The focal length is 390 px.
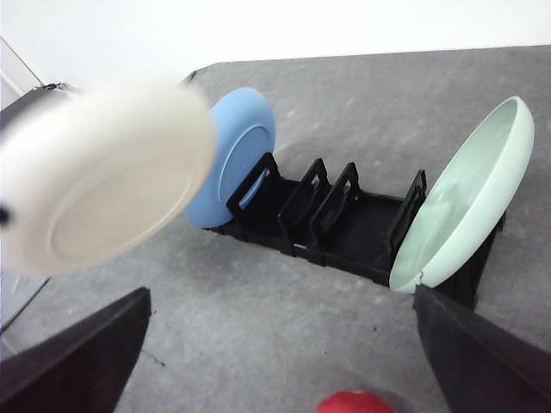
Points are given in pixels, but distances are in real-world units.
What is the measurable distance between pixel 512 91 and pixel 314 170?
0.331 metres

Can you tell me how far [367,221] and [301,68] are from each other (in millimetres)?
530

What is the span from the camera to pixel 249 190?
568 mm

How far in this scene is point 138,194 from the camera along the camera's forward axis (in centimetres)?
33.9

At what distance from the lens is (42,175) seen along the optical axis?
0.258 metres

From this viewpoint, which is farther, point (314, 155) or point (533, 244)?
point (314, 155)

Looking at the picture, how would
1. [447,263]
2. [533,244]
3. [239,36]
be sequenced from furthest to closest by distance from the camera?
[239,36], [533,244], [447,263]

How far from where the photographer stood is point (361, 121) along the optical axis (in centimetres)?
67.9

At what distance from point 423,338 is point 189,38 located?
3.810ft

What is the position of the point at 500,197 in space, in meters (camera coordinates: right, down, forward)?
(0.156, -0.006, 0.281)

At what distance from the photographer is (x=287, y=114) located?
0.786m

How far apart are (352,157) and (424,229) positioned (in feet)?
0.690

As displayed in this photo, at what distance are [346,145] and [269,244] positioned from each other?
8.88 inches

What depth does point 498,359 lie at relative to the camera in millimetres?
82

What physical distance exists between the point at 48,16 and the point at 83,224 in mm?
1489

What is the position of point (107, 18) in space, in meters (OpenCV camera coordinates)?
(-0.556, -0.592, 1.238)

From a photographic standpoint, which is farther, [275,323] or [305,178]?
[305,178]

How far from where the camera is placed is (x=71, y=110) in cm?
25.9

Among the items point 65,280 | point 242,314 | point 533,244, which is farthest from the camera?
point 65,280

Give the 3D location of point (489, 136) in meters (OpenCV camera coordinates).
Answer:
(0.214, -0.072, 0.406)

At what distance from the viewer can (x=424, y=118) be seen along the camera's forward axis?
622mm

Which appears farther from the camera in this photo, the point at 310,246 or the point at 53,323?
the point at 53,323

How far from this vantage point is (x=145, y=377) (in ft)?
1.562
